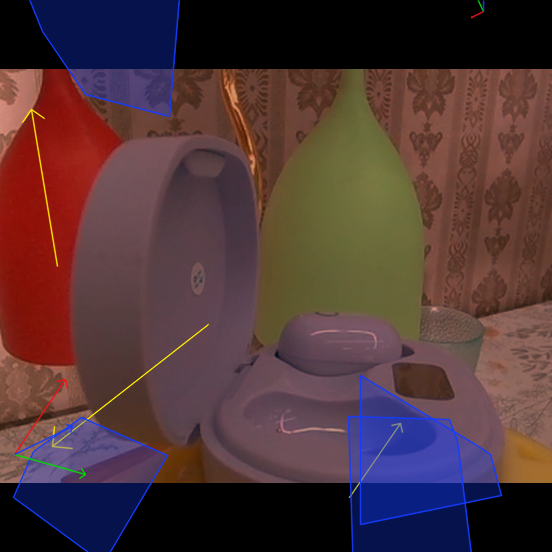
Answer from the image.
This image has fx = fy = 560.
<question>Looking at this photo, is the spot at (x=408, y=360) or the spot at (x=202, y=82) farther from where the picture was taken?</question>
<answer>spot at (x=202, y=82)</answer>
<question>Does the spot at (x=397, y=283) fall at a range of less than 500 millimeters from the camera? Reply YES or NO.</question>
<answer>YES</answer>
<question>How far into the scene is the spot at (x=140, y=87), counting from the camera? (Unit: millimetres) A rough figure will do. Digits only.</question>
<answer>475</answer>
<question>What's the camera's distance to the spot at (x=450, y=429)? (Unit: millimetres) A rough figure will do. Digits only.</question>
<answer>66</answer>
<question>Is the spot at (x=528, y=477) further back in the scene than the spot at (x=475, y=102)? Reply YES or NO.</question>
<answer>NO</answer>
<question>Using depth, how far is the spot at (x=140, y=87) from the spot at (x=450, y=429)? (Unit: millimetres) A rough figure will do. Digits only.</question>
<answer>464</answer>
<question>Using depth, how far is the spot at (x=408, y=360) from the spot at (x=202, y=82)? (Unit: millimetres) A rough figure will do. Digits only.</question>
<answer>451</answer>
